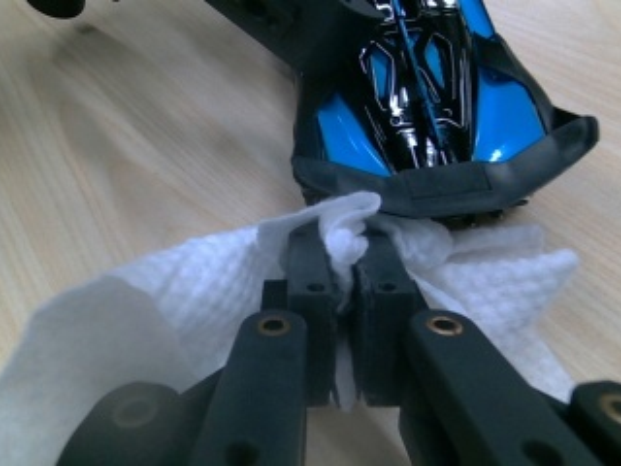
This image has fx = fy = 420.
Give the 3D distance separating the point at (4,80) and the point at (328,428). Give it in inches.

Around 7.5 in.

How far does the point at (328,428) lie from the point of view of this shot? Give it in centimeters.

Around 9.8 cm.

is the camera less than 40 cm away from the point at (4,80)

Yes.

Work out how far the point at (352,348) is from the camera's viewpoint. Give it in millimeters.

Around 81 mm.

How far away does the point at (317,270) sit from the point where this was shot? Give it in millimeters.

Around 77 mm.

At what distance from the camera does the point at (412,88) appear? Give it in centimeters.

Around 11.0 cm.

